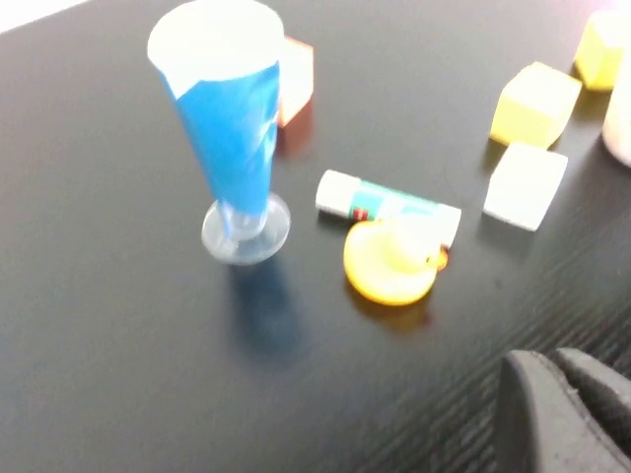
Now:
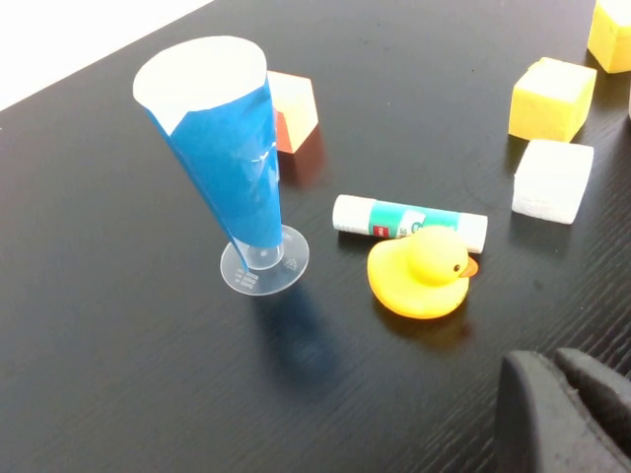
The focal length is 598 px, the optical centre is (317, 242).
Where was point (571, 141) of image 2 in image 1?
[548, 148]
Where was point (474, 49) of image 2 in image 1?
[469, 43]
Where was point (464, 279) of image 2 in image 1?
[433, 270]
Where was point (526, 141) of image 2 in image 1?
[507, 143]
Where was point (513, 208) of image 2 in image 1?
[484, 208]
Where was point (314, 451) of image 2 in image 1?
[275, 414]
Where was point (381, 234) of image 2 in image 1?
[360, 217]
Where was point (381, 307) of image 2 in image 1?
[351, 288]
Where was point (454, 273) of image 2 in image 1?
[424, 264]
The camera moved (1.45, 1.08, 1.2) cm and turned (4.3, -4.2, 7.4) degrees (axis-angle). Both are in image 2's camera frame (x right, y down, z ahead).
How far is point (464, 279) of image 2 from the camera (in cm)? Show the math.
Same point in image 1: (433, 270)
Lens distortion: small
Without the rotation = (433, 270) rotated by (-4.3, 4.2, -7.4) degrees = (486, 298)
Shift in x = 486 − 464 = 22 px
Pixels from centre = 486 − 317 = 169 px
Depth = (focal length × move right − pixels from centre × move ahead) / shift = (598 × 1.45 − 169 × 1.2) / 22 = (867.1 − 202.8) / 22 = 664.3 / 22 = 30.2 cm
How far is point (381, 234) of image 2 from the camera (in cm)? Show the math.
Same point in image 1: (360, 217)
Lens distortion: small
Without the rotation = (360, 217) rotated by (-4.3, 4.2, -7.4) degrees = (404, 254)
Shift in x = 404 − 381 = 23 px
Pixels from centre = 404 − 317 = 87 px
Depth = (focal length × move right − pixels from centre × move ahead) / shift = (598 × 1.45 − 87 × 1.2) / 23 = (867.1 − 104.4) / 23 = 762.7 / 23 = 33.2 cm
